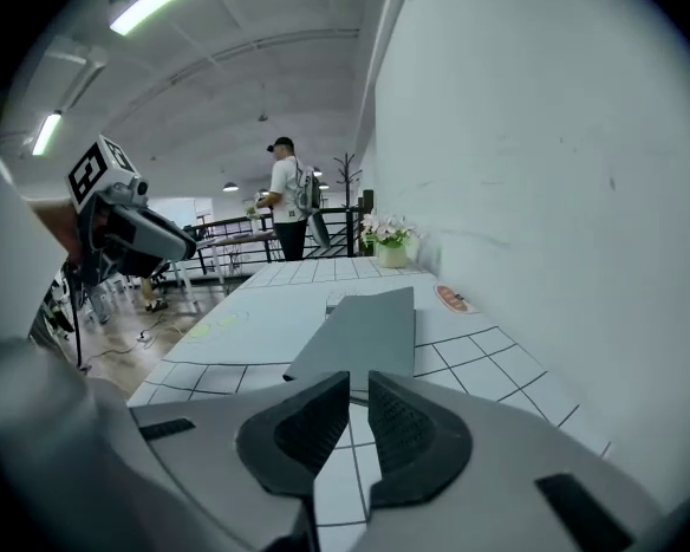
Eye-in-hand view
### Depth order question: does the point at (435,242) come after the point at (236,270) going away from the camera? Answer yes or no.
No.

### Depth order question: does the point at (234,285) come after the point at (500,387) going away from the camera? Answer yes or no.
Yes.

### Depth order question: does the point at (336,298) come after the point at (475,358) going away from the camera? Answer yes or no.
Yes.

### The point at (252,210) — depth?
2.378 m.

